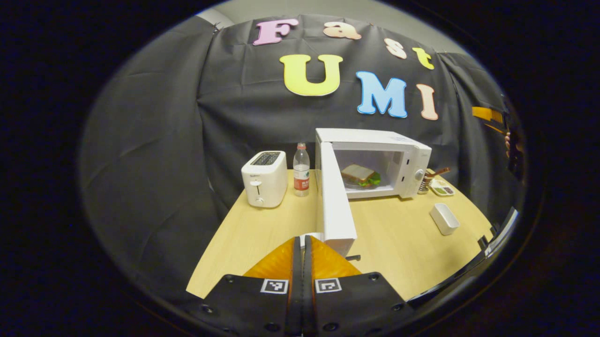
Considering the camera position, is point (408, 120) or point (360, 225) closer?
point (360, 225)

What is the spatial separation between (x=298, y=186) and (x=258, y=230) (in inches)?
10.28

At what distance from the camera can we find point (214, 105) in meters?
0.651

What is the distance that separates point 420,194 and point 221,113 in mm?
1134

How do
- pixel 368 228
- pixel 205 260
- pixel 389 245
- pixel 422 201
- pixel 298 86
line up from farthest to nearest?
pixel 298 86
pixel 422 201
pixel 368 228
pixel 389 245
pixel 205 260

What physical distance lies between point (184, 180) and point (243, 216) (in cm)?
41.7

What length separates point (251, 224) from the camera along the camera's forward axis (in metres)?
0.448

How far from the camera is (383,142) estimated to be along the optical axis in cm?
44.6

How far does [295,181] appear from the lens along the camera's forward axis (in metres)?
0.605

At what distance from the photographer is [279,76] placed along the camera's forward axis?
2.085 feet

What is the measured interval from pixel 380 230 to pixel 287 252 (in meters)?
0.425

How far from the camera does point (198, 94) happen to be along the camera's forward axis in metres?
0.601

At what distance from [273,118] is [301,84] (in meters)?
0.259

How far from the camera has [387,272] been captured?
247 millimetres

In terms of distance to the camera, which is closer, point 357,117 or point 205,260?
point 205,260

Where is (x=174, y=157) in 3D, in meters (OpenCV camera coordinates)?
(-0.598, -0.078, 0.515)

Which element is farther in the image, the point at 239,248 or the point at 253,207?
the point at 253,207

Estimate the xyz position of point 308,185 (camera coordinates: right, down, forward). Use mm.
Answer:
(29, 65, 613)

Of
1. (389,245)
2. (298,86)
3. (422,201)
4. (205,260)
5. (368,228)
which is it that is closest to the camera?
(205,260)

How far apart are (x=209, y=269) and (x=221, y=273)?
0.037 metres

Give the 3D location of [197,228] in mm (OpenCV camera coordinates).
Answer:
(-600, 377, 657)

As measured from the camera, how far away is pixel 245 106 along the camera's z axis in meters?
0.680

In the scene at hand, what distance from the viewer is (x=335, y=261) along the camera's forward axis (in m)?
0.087
